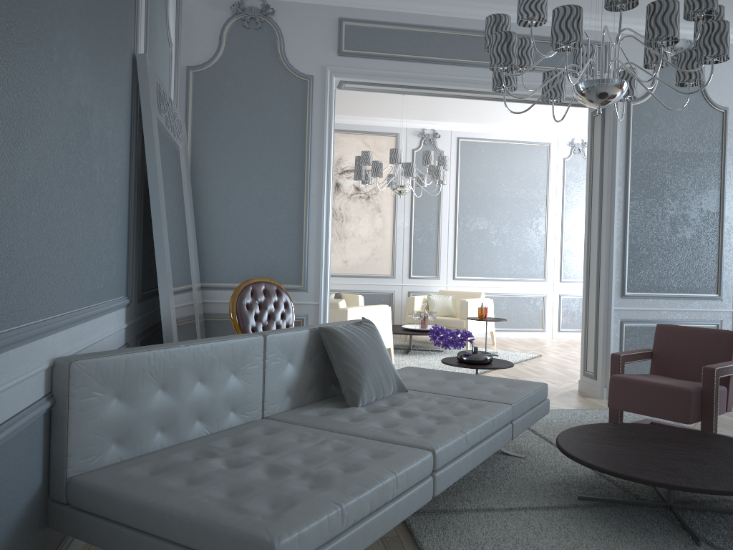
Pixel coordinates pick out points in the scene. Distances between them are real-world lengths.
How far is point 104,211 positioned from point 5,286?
35.3 inches

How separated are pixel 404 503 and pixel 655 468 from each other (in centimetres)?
105

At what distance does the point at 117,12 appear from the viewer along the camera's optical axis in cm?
234

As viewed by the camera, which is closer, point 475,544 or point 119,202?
point 475,544

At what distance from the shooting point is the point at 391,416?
2.40m

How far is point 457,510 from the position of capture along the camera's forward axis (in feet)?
7.97

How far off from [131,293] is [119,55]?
0.95 meters

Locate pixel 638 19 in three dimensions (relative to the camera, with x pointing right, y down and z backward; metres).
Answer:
(1.95, -1.75, -4.55)

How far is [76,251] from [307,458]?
0.93 metres

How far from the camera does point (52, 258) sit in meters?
1.68

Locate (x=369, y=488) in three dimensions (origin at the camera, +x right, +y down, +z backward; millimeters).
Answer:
(8, 587, -1659)

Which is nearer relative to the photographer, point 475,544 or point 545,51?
point 475,544

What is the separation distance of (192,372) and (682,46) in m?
4.38

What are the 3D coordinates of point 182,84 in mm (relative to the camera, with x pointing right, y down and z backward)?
(-1191, -1157, -4103)

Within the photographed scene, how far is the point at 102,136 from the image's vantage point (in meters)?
2.16

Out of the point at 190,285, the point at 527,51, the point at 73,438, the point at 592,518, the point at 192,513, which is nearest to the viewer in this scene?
the point at 192,513

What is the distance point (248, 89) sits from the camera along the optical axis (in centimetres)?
417

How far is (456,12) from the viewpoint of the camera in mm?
4393

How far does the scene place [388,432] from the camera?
7.19 feet

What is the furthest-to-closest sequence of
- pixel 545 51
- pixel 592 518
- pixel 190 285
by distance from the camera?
1. pixel 545 51
2. pixel 190 285
3. pixel 592 518

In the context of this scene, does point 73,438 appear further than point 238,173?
No

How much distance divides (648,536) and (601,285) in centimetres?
264

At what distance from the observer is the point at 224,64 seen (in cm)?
415
